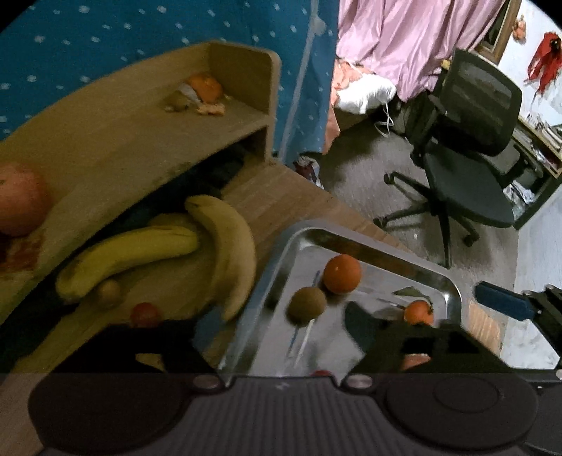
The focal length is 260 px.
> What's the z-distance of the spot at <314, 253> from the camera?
It's roughly 24.7 cm from the lens.
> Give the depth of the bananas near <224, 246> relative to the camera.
That's 21.1 cm.
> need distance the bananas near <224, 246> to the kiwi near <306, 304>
approx 8.1 cm
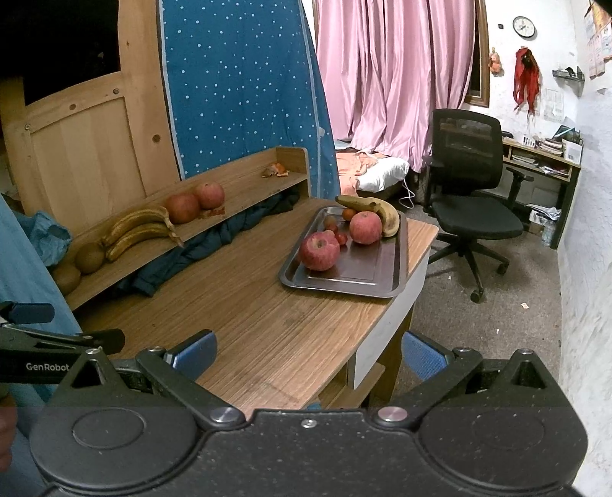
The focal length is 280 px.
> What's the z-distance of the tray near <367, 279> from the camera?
It's roughly 46.6 cm from the lens.
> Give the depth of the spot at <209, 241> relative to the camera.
That's 56.6 cm.
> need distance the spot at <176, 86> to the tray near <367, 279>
approx 56.1 cm
